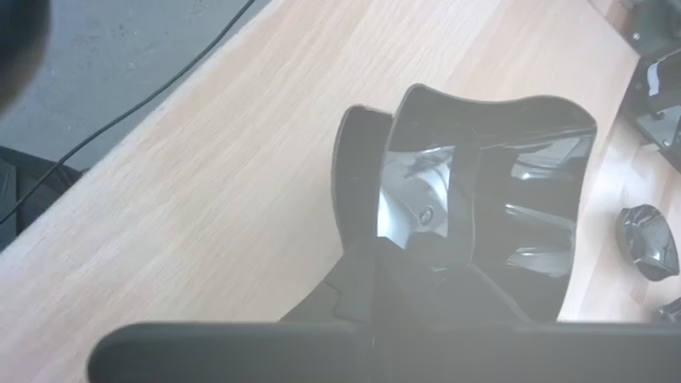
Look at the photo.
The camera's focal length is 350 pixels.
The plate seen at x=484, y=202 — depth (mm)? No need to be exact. 137 mm.
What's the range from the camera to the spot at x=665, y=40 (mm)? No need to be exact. 446 mm.
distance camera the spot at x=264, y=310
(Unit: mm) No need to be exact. 130 mm.
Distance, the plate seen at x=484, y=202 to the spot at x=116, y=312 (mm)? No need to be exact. 138 mm.
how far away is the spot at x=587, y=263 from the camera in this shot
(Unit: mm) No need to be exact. 393 mm.
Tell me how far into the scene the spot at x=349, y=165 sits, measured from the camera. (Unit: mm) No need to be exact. 113 mm.
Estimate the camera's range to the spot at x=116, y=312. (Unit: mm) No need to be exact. 113 mm.
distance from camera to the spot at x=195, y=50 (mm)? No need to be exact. 1101 mm.
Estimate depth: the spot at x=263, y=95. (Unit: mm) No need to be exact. 143 mm.
